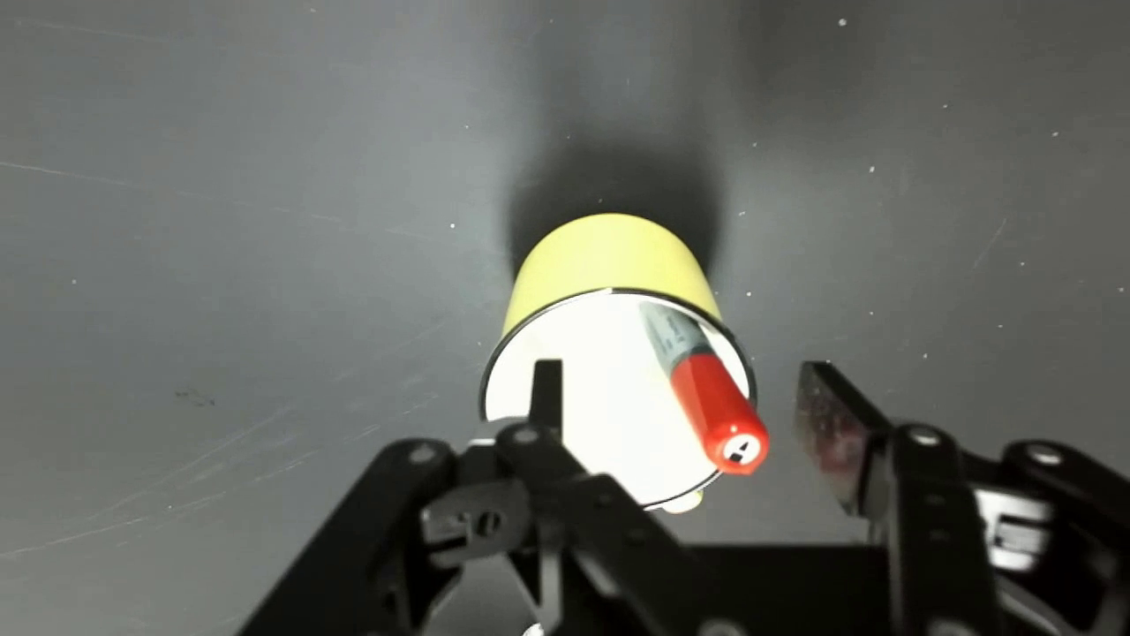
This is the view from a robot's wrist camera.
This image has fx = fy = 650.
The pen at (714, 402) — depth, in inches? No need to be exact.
~7 inches
